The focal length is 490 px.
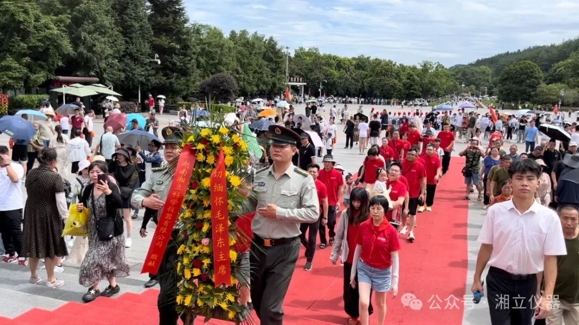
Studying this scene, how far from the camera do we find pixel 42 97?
1336 inches

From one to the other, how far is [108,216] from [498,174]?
711cm

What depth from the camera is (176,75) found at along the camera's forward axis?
4638 centimetres

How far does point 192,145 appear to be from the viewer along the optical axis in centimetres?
389

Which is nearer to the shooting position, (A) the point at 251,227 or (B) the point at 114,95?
(A) the point at 251,227

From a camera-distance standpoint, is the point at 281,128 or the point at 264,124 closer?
the point at 281,128

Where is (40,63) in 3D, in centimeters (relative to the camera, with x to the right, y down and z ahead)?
(-1696, -674, 3338)

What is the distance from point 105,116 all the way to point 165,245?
24.0 meters

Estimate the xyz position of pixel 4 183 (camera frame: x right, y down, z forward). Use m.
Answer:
(-3.87, 0.29, 6.64)

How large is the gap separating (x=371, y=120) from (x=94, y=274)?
16696mm

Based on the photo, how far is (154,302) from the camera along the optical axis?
6020mm

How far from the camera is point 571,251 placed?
457 centimetres

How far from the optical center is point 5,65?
30.8m

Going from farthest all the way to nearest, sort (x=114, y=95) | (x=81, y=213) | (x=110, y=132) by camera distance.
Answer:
(x=114, y=95)
(x=110, y=132)
(x=81, y=213)

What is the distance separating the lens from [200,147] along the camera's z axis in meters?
3.84

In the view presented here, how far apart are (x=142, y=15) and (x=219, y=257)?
43.9 metres

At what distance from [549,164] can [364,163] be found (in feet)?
16.0

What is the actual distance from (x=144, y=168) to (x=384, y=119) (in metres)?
20.4

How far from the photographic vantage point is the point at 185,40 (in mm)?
46281

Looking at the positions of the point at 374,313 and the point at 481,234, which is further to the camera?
the point at 374,313

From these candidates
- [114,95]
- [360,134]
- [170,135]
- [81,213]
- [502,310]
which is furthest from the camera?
[114,95]

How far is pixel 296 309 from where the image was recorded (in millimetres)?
6371

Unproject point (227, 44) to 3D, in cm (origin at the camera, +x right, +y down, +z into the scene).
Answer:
(-755, -1435, 5975)
